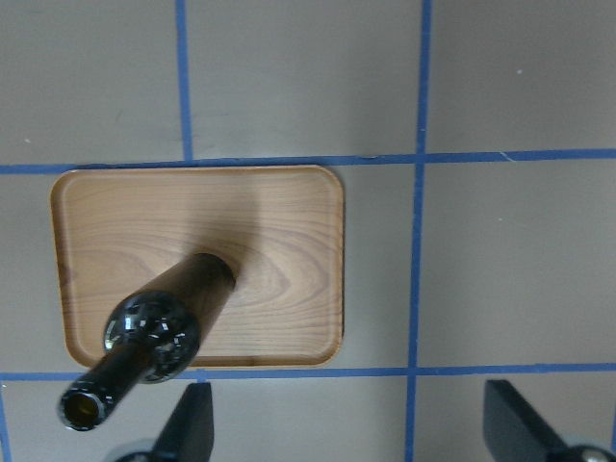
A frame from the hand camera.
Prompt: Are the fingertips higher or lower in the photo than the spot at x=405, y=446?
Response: Higher.

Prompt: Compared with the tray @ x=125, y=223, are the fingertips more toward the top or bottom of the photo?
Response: Bottom.

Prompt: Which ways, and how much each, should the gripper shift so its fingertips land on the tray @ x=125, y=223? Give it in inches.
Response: Left by 8 in, up by 1 in, forward by 13 in.

